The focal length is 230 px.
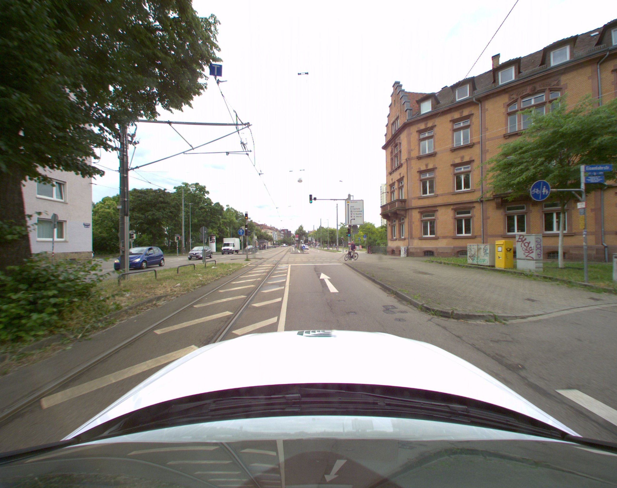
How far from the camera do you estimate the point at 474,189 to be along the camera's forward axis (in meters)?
18.5

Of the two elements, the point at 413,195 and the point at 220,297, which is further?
the point at 413,195

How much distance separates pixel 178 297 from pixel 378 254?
2366 cm

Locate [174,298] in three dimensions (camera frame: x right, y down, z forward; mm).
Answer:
(-3893, 1549, 6503)

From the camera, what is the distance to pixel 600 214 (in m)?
14.3

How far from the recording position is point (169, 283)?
8.14 meters

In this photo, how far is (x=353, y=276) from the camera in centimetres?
1040

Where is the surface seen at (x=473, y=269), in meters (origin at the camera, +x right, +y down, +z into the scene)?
(7.42, 1.23, 10.64)

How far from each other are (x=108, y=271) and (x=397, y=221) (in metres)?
23.9

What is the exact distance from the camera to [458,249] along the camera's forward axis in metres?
19.3

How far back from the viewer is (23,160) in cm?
338

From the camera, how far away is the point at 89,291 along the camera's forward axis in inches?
177

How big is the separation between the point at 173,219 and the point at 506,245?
46.1 m

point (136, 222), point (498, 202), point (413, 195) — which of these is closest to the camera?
point (498, 202)

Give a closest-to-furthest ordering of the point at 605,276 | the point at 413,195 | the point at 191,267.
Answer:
the point at 605,276 → the point at 191,267 → the point at 413,195

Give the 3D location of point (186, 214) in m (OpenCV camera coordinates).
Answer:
(-22.05, -4.83, 40.26)

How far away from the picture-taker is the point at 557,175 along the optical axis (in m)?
8.70

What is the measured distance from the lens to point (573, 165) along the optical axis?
821 cm

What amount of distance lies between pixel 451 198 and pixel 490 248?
10.2 meters

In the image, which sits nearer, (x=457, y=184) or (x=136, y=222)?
(x=457, y=184)

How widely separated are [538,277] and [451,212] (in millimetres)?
12880

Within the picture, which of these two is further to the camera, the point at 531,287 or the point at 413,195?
the point at 413,195

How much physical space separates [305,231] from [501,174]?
51.2m
